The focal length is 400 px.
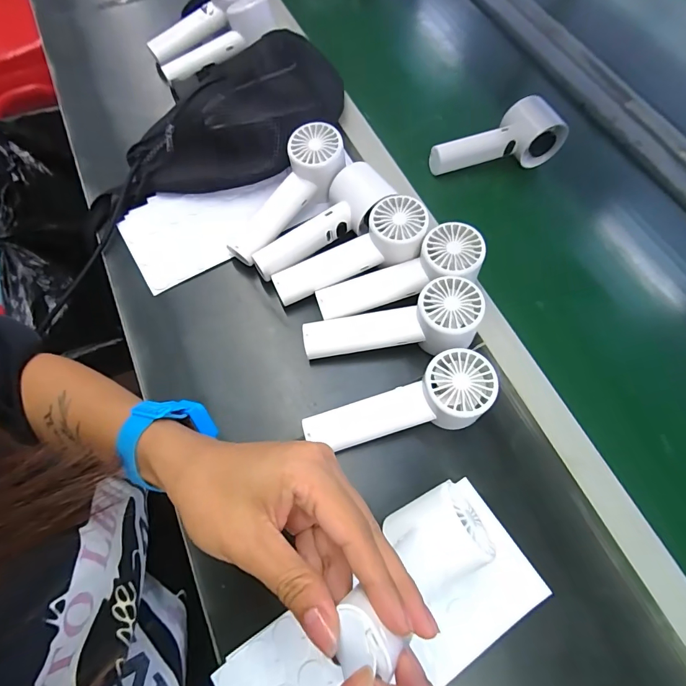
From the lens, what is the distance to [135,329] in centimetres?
37.3

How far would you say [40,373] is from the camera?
284 millimetres

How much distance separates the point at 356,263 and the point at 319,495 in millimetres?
253

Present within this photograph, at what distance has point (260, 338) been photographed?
1.241 feet

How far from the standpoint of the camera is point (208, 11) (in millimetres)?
513

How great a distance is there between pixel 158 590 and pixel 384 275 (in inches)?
12.52

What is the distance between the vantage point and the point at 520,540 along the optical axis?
311 mm

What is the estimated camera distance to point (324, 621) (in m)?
0.16

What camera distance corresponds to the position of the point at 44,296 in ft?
1.70

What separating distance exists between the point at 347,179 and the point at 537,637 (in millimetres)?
414

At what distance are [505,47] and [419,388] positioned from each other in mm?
573

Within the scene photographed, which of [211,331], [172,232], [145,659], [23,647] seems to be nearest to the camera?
[23,647]

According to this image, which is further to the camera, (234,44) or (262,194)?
(234,44)

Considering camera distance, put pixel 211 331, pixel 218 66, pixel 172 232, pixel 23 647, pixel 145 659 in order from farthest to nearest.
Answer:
pixel 218 66
pixel 172 232
pixel 211 331
pixel 145 659
pixel 23 647

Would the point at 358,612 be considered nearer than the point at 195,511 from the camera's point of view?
Yes

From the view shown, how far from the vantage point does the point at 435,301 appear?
33.2cm

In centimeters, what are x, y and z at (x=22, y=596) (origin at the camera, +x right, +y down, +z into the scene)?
(-13.5, 10.7, 16.7)

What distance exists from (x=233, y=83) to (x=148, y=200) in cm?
16.4

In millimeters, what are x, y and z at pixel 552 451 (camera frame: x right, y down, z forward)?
(180, 93, 342)

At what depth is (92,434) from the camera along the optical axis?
0.24m

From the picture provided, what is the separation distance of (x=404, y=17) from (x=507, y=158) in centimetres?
37.9

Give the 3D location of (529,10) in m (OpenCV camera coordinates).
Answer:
(0.278, -0.495, 0.593)

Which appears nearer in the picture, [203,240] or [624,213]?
[203,240]
